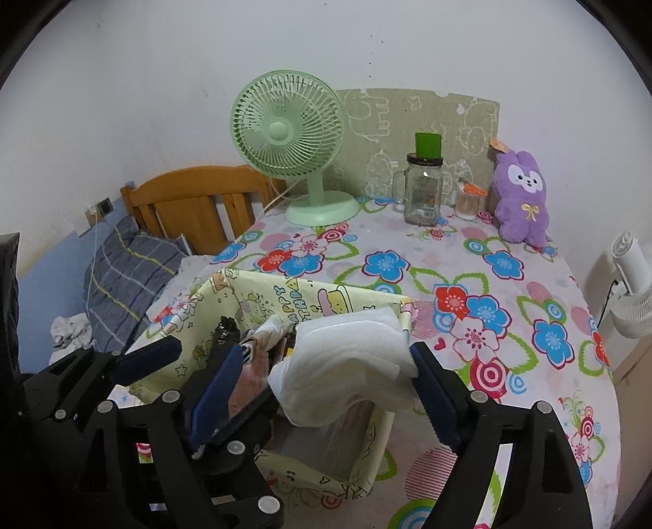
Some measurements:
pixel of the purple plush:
(522, 191)
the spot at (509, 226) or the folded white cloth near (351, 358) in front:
the folded white cloth near (351, 358)
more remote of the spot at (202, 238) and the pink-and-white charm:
no pink-and-white charm in this image
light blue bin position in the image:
not in view
